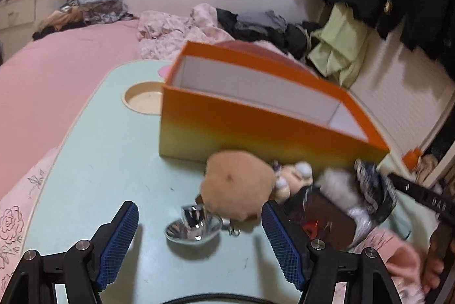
(1) Looking at the tan plush ball located at (238,186), how wide is it?
A) 3 cm
B) 5 cm
Solution: B
(2) From the orange box located at (265,121), how far is the tan plush ball located at (238,186)?
A) 5 cm
B) 9 cm
Solution: A
(3) Depth of the orange box located at (265,121) from the viewer?
A) 26 cm
B) 14 cm
C) 7 cm
Solution: B
(4) From the small plush toy located at (293,178), how far is the mint table located at (109,176)?
A) 10 cm
B) 15 cm
C) 4 cm
D) 6 cm
Solution: B
